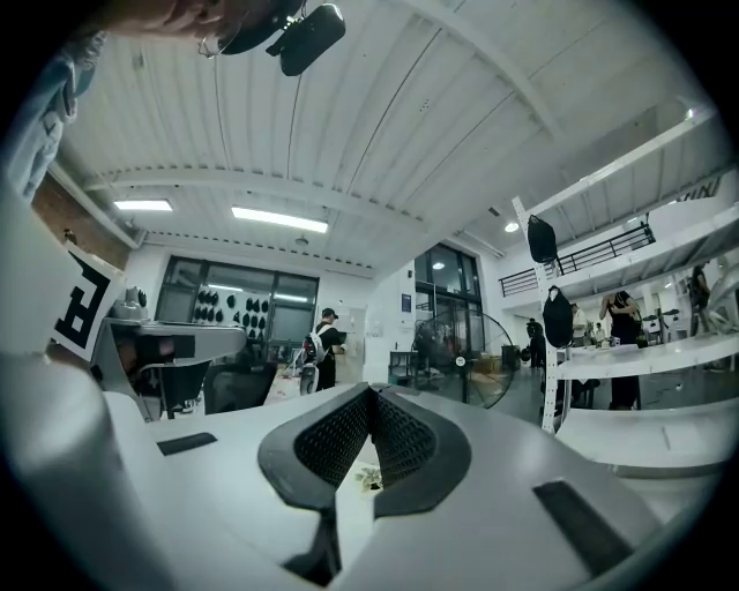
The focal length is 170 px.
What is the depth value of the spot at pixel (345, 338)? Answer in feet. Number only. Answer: 10.1
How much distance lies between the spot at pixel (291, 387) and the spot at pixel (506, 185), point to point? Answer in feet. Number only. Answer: 13.2
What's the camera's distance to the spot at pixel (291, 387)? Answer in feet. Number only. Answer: 8.5
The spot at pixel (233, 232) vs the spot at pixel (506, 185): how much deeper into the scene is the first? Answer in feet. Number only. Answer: 4.2
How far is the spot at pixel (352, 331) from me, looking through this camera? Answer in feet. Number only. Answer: 10.3
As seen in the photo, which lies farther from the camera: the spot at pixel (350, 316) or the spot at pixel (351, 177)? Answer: spot at pixel (350, 316)
